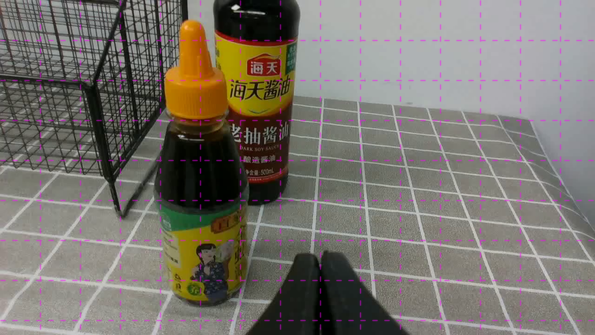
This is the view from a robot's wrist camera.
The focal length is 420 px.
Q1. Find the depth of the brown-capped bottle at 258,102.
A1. 32.3 centimetres.

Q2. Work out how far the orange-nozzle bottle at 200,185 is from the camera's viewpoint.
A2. Around 23.4 centimetres.

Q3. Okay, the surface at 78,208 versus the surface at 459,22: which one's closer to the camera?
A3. Should be the surface at 78,208.

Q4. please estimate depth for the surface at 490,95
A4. Roughly 57.9 centimetres.

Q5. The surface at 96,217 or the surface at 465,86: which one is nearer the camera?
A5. The surface at 96,217, by the look of it.

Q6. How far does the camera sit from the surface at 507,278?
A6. 34.1 centimetres or so.

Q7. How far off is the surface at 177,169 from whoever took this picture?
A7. Looks like 23.0 centimetres.

